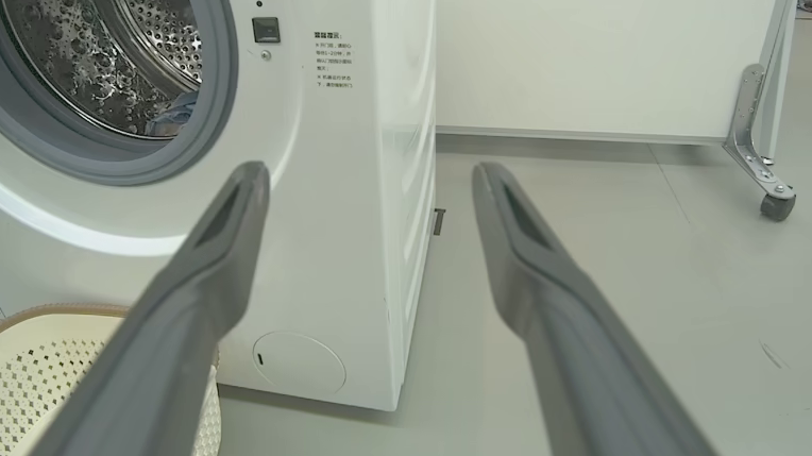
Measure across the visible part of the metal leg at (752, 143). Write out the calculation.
Real size ≈ 25.2 cm
Edge pixels: (739, 88), (770, 217)
Apparent size = √((770 - 739)² + (217 - 88)²) = 133 px
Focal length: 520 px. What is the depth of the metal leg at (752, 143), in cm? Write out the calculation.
Depth = focal length · real size / apparent size = 520 · 25.2 / 133 = 98.5 cm
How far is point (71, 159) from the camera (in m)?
0.551
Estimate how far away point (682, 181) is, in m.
1.060
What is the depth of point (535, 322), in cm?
7.9
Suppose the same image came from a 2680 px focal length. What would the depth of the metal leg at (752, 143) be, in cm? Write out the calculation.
Depth = focal length · real size / apparent size = 2680 · 25.2 / 133 = 507.8 cm
